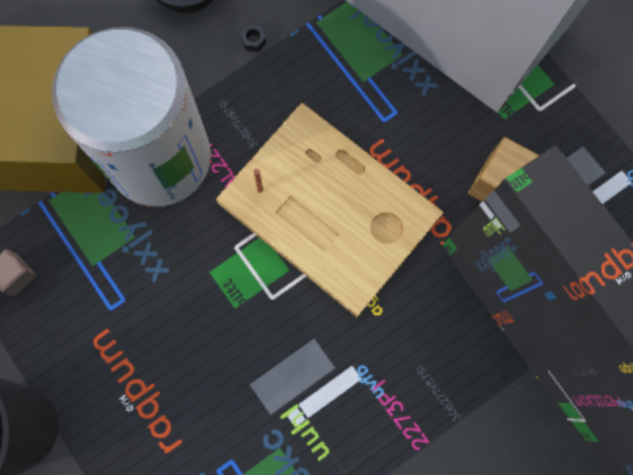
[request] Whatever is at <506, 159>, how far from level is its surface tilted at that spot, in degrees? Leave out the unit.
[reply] 0
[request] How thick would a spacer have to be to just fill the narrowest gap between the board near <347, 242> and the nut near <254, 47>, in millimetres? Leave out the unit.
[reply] 55
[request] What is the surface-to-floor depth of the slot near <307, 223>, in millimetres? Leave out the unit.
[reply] 4
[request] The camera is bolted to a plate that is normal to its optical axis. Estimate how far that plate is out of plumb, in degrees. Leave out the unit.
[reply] 76
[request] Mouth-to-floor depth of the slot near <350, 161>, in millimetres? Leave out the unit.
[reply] 5
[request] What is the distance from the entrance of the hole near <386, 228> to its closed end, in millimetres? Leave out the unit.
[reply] 7
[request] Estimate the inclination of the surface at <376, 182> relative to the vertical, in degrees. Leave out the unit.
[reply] 90
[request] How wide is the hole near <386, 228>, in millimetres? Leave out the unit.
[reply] 22
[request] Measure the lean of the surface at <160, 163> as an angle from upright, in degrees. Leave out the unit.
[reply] 0
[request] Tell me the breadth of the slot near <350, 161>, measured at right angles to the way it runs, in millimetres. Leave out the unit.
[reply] 8
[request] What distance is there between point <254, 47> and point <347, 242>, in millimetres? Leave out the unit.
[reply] 160
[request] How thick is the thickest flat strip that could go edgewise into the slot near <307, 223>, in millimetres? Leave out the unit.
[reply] 16
